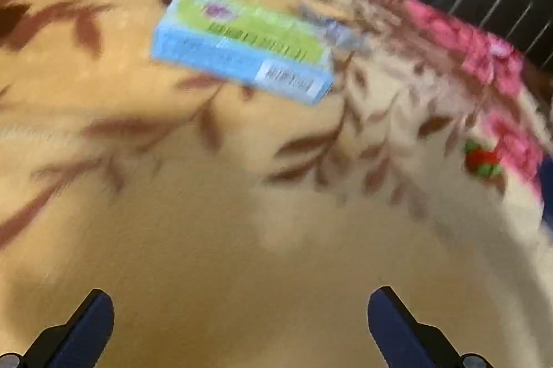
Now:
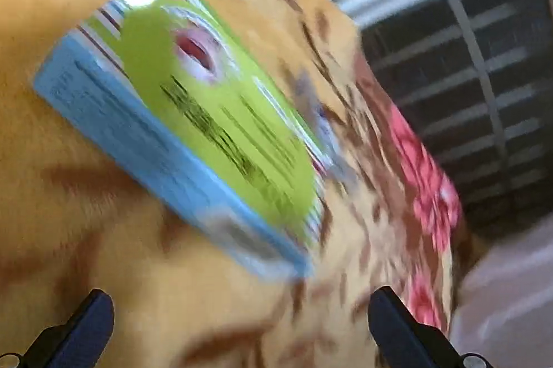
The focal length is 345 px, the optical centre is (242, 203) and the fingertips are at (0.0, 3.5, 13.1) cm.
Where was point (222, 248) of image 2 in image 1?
[282, 92]
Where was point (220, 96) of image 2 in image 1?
[243, 22]
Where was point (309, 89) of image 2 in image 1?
[311, 12]
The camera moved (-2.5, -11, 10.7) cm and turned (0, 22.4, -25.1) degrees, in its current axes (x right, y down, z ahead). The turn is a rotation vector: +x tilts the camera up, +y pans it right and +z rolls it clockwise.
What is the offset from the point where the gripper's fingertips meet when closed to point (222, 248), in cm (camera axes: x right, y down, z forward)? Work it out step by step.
Match in image 1: (282, 92)
Lens distortion: small
Without the rotation = (282, 92) rotated by (0, -22.4, 25.1) degrees = (194, 90)
Disparity in y = 90 − 248 = -158 px
Pixels from centre = 90 − 203 = -113 px
Depth = (focal length × move down − pixels from centre × move ahead) ÷ disparity = (345 × (-11) − (-113) × 10.7) ÷ (-158) = (-3795 − (-1209.1)) ÷ (-158) = -2585.9 ÷ (-158) = 16.4 cm
Right of the camera = (x − centre x) × depth ÷ focal length = (222 − 242) × 16.4 ÷ 345 = -1.0 cm
Down from the camera = (y − centre y) × depth ÷ focal length = (248 − 203) × 16.4 ÷ 345 = 2.1 cm
Offset = (right, down, depth) − fingertips = (-1.0, 2.1, 16.4) − (0.0, 3.5, 13.1) = (-1.0, -1.4, 3.3) cm
Between the fingers? no
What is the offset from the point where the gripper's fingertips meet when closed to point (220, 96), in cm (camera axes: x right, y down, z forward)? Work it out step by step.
Match in image 1: (243, 22)
Lens distortion: too large to triangulate
Depth by eye ≈ 13.6 cm
Right of the camera ≈ -0.9 cm
Down from the camera ≈ -4.4 cm
Offset = (right, down, depth) − fingertips = (-0.9, -4.4, 13.6) − (0.0, 3.5, 13.1) = (-0.9, -7.9, 0.5) cm
Between the fingers? no
